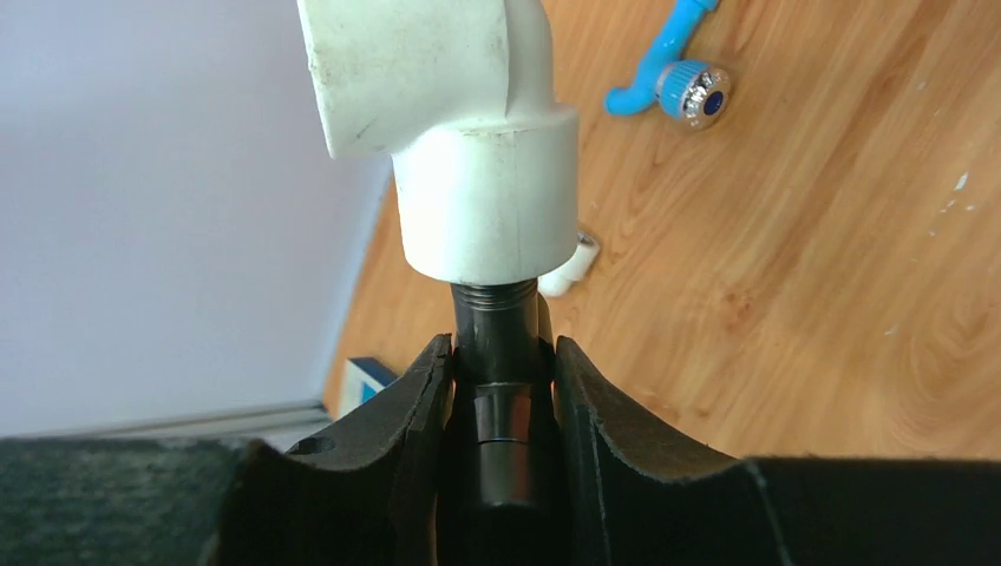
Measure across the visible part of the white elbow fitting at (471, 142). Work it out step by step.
Actual size ≈ 4.4 cm
Edges: (327, 142), (576, 142)
Size in pixels = 576 - 327 = 249 px
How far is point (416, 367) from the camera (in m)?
0.115
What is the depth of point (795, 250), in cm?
29.8
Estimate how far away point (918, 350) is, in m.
0.255
